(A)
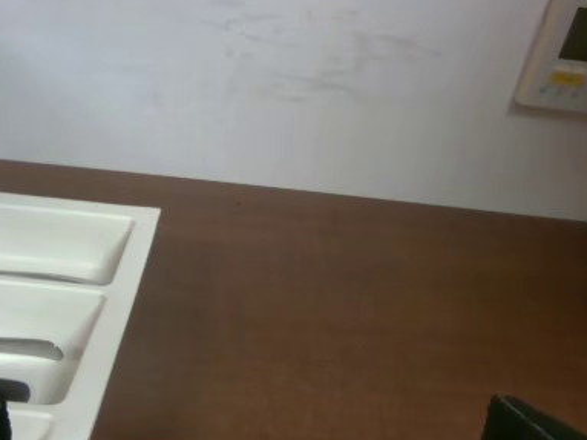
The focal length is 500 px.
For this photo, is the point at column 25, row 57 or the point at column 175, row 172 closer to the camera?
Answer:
the point at column 25, row 57
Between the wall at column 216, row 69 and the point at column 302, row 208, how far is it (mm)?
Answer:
~192 mm
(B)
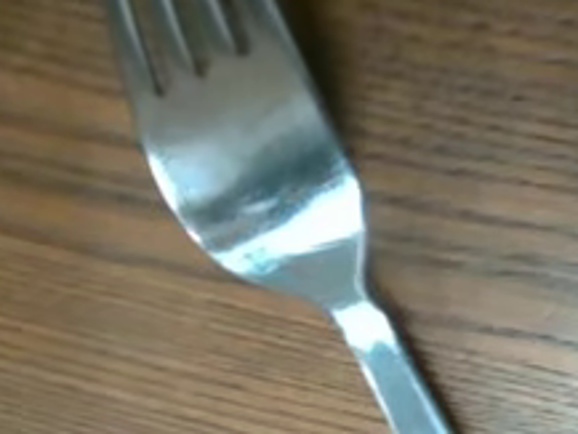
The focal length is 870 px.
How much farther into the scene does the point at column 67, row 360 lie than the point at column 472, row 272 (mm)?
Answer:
~27 mm
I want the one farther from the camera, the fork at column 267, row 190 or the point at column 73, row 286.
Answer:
the point at column 73, row 286
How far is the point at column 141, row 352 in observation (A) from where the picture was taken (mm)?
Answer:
~355 mm
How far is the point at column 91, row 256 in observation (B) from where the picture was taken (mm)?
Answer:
~150 mm
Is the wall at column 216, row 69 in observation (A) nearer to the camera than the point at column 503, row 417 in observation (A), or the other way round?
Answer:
the point at column 503, row 417 in observation (A)
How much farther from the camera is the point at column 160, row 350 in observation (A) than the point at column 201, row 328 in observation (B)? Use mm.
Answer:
213 mm
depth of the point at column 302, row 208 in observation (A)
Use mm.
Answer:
~614 mm
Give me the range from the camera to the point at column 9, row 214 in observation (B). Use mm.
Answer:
~151 mm
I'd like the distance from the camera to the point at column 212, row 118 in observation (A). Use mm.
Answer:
~595 mm
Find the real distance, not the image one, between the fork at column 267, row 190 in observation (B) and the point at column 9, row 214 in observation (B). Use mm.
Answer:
~51 mm
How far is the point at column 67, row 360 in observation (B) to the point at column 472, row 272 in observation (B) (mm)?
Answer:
~75 mm
